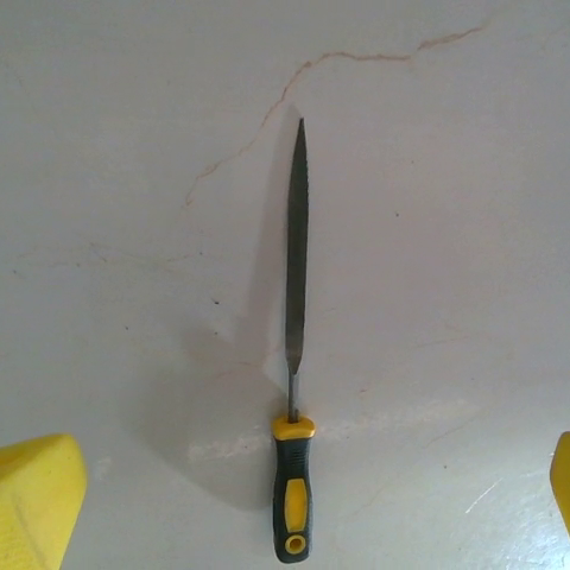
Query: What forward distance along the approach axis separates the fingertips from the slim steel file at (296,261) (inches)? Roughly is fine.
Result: 4
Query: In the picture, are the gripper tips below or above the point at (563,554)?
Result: above
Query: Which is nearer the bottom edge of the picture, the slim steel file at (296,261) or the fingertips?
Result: the fingertips
